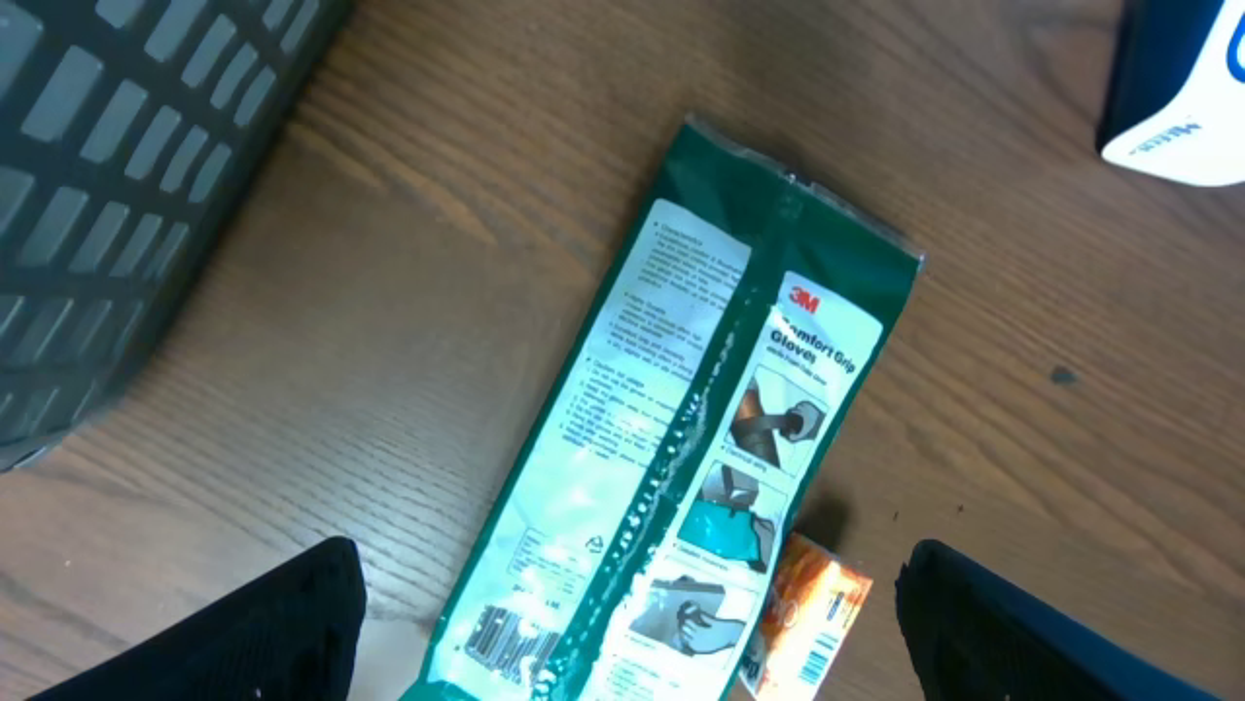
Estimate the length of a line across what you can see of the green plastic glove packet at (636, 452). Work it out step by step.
Real span ≈ 12.9 cm
Edges: (543, 407), (789, 525)
Apparent span = √((789 − 543)² + (525 − 407)²) = 273 px
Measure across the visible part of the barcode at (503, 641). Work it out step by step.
Real span ≈ 3.5 cm
Edges: (474, 627), (544, 662)
Apparent span = √((544 − 474)² + (662 − 627)²) = 78 px
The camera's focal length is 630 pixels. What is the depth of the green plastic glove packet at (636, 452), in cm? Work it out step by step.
Depth = focal length × real span ÷ apparent span = 630 × 12.9 ÷ 273 = 29.8 cm
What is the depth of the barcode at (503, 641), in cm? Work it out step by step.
Depth = focal length × real span ÷ apparent span = 630 × 3.5 ÷ 78 = 28.3 cm
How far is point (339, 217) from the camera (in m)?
0.31
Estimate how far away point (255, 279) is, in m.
0.31
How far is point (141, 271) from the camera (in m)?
0.24
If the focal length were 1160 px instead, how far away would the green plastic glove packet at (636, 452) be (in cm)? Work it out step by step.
Depth = focal length × real span ÷ apparent span = 1160 × 12.9 ÷ 273 = 54.8 cm
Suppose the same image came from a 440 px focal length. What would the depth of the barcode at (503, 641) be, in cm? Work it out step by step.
Depth = focal length × real span ÷ apparent span = 440 × 3.5 ÷ 78 = 19.7 cm
